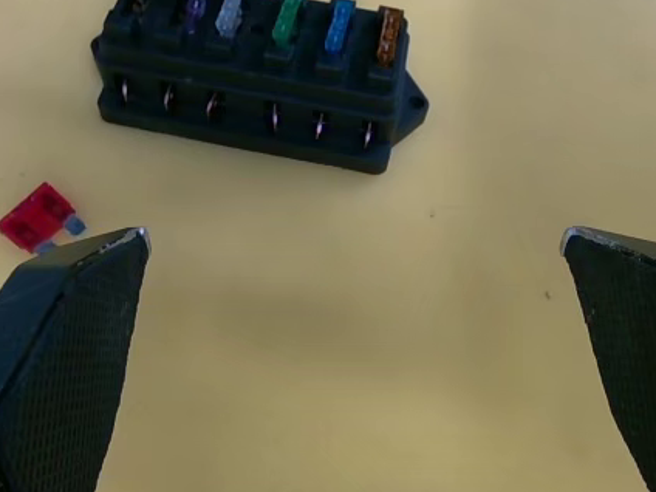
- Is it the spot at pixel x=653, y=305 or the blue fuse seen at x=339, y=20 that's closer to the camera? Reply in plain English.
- The spot at pixel x=653, y=305 is closer to the camera.
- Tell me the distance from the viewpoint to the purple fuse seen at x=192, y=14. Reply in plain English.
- Around 7.0 inches.
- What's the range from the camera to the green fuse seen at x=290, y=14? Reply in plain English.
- Estimated at 7.0 inches.
